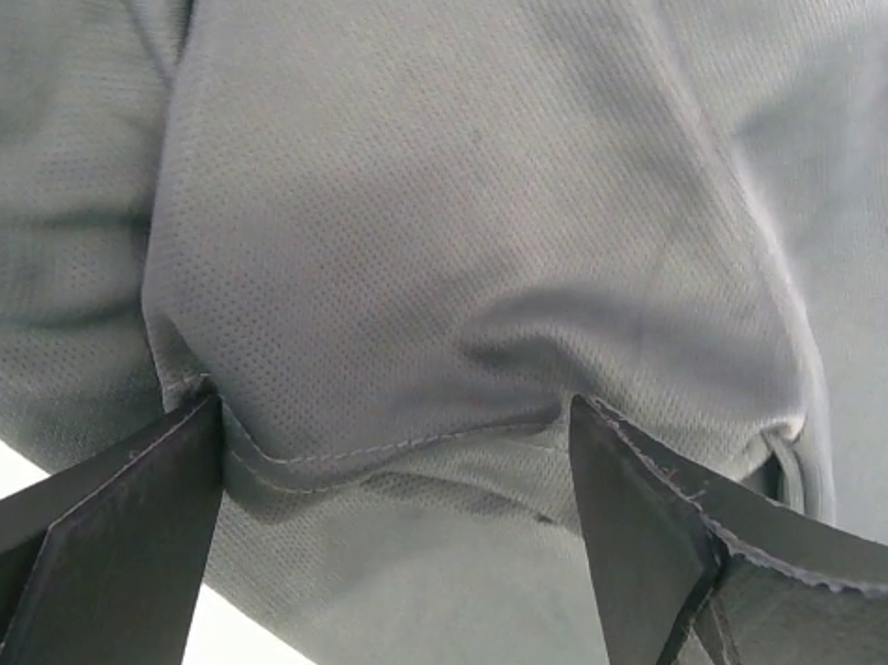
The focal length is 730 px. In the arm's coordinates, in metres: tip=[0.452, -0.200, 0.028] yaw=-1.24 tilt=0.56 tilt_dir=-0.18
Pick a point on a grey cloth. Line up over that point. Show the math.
Grey cloth: at (406, 142)
Where the gripper would land: (392, 403)
Offset right in the image ~ 0.004 m
Offset up in the image ~ 0.052 m
Image right, in the arm's axes = (cos(yaw), sin(yaw)) = (cos(-1.24), sin(-1.24)) = (0.325, -0.946)
Image up, in the arm's axes = (-sin(yaw), cos(yaw)) = (0.946, 0.325)
Move = offset right * image right + offset up * image up = 0.004 * (0.325, -0.946) + 0.052 * (0.946, 0.325) = (0.050, 0.013) m
New position = tip + move = (0.452, -0.200) + (0.050, 0.013) = (0.502, -0.187) m
Distance to move = sqrt(0.050**2 + 0.013**2) = 0.052 m
Lined up already (within 0.02 m)? 0.052 >= 0.02, so no
